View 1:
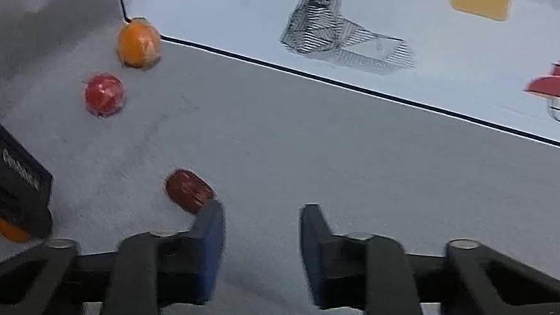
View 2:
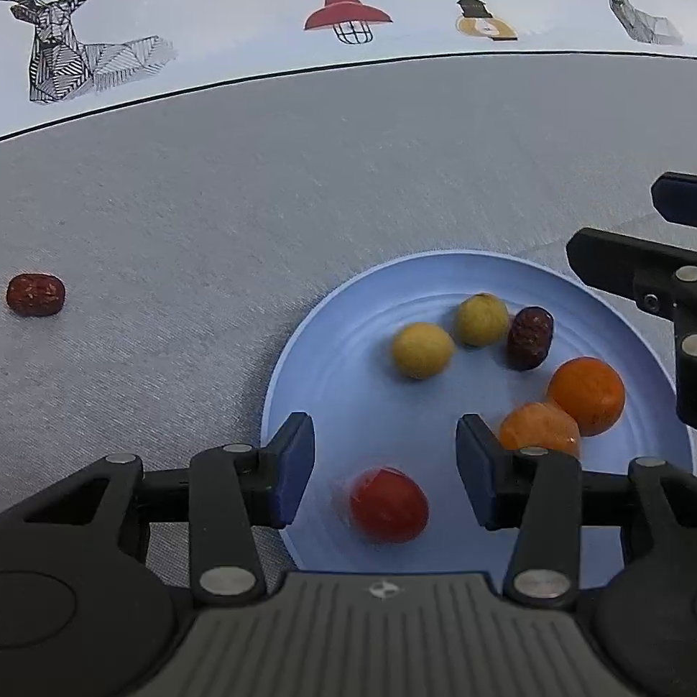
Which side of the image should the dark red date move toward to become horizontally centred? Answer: left
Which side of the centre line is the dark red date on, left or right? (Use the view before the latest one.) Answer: left
